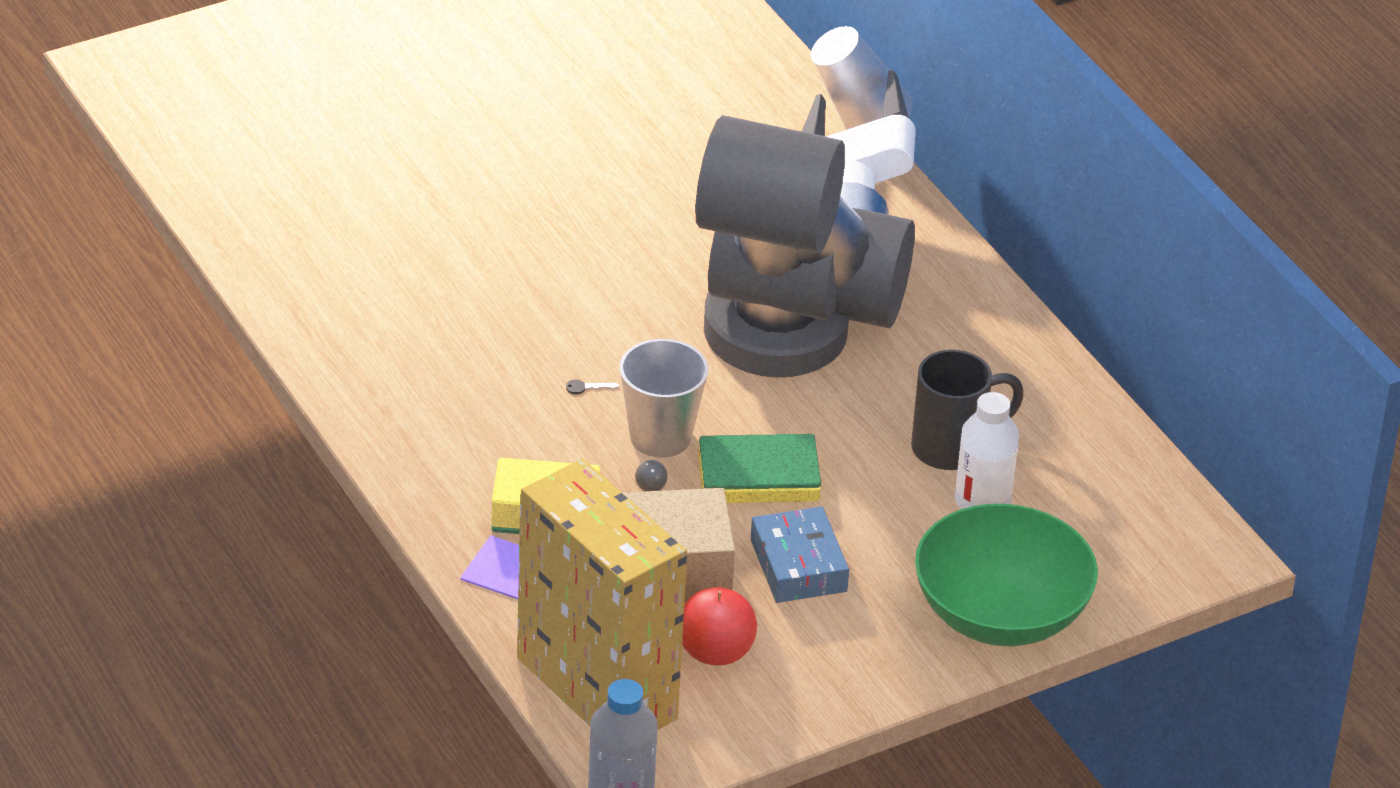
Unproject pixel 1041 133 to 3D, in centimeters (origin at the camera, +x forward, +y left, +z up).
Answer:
(445.9, -33.8, 25.8)

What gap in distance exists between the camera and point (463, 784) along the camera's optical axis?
473.2 centimetres

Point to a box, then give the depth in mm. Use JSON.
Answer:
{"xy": [598, 593], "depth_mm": 3849}

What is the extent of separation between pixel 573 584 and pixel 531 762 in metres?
0.912

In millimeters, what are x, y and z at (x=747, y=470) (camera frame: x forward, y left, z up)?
(4187, -44, -71)

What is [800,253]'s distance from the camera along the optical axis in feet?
13.863

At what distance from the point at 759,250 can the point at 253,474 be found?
3.456 feet

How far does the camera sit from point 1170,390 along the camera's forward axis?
4382 millimetres

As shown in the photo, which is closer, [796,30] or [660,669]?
[660,669]

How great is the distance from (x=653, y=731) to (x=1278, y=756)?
84.0 cm

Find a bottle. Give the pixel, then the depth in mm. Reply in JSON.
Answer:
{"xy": [623, 740], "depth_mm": 3817}

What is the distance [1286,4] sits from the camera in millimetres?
5838

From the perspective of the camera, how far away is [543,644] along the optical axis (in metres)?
3.970

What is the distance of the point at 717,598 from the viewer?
399.7 centimetres

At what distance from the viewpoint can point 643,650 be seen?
3878mm

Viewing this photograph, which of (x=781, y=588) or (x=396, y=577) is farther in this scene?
(x=396, y=577)

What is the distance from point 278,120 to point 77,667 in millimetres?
668

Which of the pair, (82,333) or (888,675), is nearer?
(888,675)

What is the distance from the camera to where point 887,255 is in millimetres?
4296
